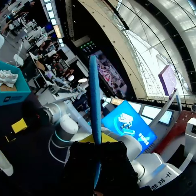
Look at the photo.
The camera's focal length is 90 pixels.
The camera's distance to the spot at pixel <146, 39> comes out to 10.6 ft.
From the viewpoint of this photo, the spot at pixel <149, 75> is 14.4 ft away.
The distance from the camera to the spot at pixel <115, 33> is 13.7 ft.
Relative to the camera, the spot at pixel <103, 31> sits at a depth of 14.4 ft.
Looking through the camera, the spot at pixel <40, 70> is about 5.5 ft away.
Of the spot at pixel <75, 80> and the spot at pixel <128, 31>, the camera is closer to the spot at pixel <128, 31>.
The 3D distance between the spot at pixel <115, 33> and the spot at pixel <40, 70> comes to 16.0 ft.
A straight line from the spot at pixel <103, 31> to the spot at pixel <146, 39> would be 9.2 ft long.
